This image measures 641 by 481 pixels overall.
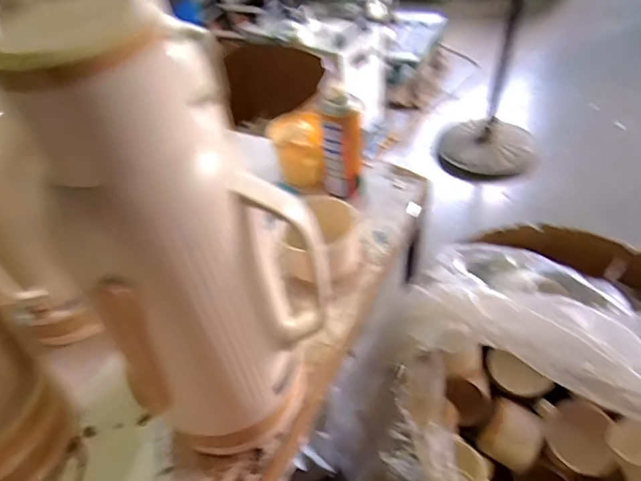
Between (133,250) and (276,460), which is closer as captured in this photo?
(133,250)

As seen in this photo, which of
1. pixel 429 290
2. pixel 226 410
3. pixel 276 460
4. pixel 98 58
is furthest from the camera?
pixel 429 290

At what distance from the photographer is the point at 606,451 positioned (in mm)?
763

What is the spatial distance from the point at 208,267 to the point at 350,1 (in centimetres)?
222.8

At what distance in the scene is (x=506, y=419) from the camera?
2.630ft

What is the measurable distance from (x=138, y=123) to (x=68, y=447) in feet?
1.358

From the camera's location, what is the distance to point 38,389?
1.514 feet

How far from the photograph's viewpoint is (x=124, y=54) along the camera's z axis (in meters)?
0.273

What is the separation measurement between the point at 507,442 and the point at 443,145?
1.383 m

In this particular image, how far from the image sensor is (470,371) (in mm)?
842

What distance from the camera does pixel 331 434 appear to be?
885 millimetres

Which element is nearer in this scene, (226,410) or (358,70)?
(226,410)

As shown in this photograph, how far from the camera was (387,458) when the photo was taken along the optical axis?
65.7 cm

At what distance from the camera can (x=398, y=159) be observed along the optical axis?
6.763 feet

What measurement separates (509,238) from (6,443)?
0.835m

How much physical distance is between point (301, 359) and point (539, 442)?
486 mm

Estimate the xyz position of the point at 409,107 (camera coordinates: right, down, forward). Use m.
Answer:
(0.440, -0.654, 2.347)

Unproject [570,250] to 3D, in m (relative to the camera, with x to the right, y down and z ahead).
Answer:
(0.473, 0.018, 0.901)

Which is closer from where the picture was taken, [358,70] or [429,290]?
[429,290]

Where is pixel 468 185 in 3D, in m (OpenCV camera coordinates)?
(0.612, -0.227, 1.973)

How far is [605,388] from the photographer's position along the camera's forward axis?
0.672 meters

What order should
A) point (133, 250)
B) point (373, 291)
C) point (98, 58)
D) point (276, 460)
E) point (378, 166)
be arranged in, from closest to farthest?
point (98, 58), point (133, 250), point (276, 460), point (373, 291), point (378, 166)

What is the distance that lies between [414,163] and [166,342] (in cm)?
179.9
